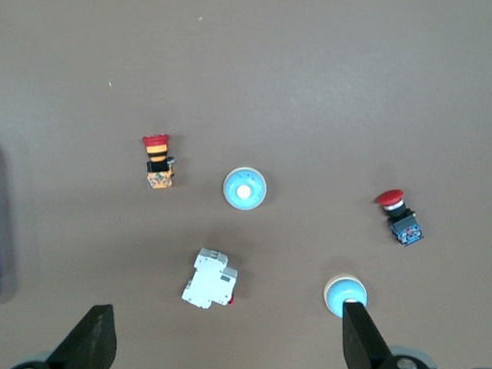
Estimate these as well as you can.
the white circuit breaker separation from fingertips ... 16.8 in
side offset the red-capped button seen at (393, 197) ... 8.5 in to the right
